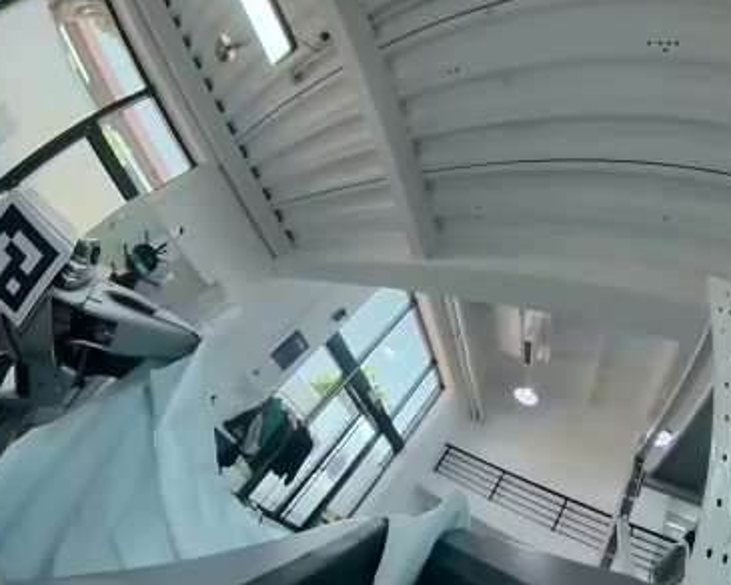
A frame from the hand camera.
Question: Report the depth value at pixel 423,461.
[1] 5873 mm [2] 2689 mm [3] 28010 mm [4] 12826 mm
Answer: 1

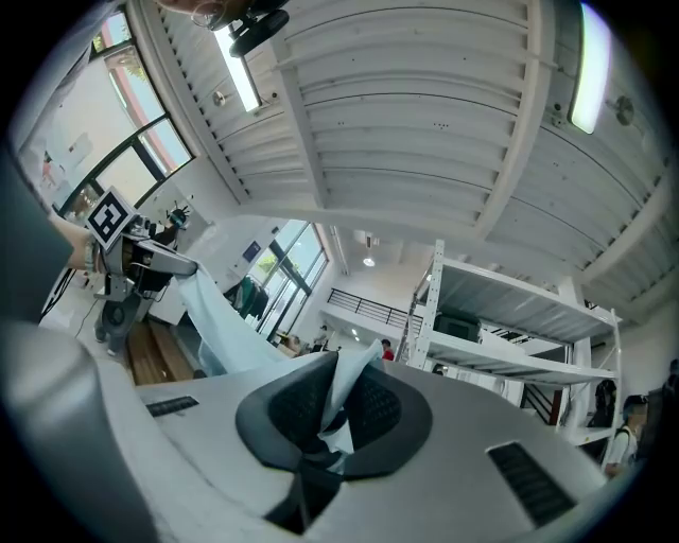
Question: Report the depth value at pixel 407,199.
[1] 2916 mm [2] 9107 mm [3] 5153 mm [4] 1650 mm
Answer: 4

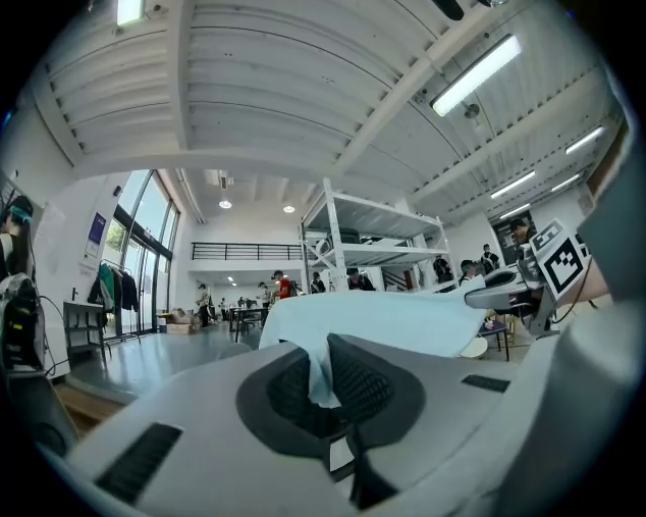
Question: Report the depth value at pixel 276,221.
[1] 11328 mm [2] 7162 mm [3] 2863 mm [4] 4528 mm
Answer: 2

